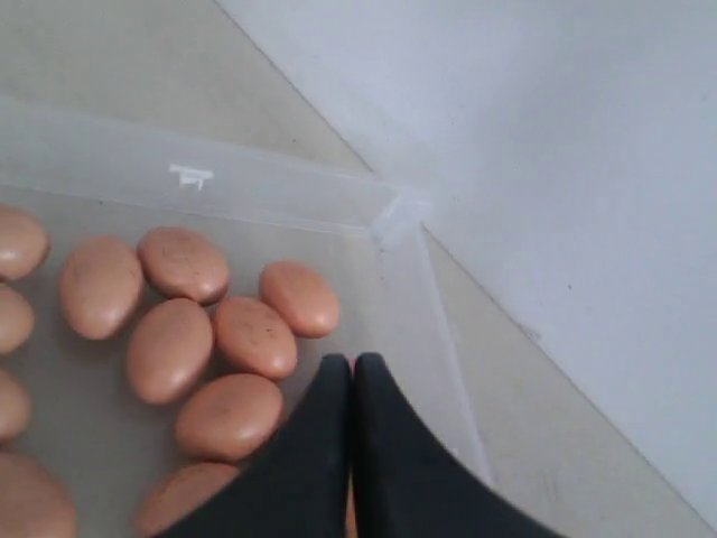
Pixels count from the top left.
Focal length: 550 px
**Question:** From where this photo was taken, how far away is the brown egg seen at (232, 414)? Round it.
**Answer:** Close to 0.29 m.

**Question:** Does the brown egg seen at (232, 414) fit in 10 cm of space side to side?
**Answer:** Yep

